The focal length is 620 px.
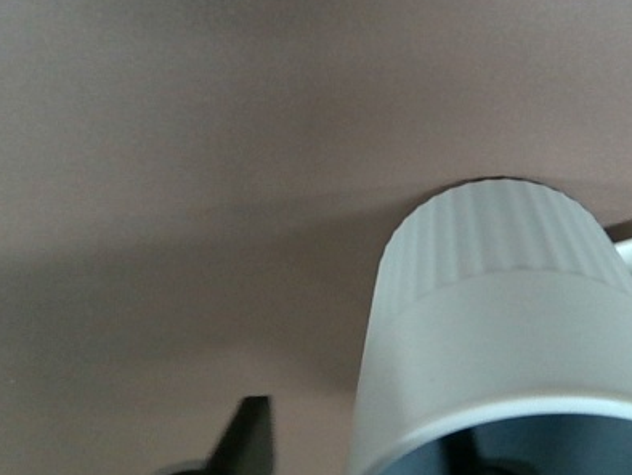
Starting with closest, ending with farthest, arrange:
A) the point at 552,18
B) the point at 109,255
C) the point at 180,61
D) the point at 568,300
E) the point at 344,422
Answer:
1. the point at 568,300
2. the point at 552,18
3. the point at 180,61
4. the point at 109,255
5. the point at 344,422

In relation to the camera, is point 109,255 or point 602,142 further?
point 109,255

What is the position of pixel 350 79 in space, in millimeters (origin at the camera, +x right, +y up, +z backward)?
(10, 45, -174)

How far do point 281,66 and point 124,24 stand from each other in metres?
0.045

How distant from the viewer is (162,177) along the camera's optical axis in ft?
0.654

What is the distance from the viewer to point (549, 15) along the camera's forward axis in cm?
15.6

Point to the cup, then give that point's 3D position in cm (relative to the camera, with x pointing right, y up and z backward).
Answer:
(552, 408), at (4.1, -3.0, -10.5)

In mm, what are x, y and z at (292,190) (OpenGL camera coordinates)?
(-7, 15, -194)

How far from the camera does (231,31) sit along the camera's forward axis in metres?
0.173

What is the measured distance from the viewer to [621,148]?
170 mm

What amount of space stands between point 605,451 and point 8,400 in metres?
0.218

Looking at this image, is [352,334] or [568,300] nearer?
[568,300]

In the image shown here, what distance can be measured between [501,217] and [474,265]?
2.4 centimetres

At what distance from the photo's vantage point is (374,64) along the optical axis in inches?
6.73

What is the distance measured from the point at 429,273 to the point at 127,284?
11.5 cm

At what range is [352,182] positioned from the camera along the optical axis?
0.622 ft

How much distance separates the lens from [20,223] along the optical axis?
0.709 ft

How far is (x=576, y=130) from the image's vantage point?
170mm
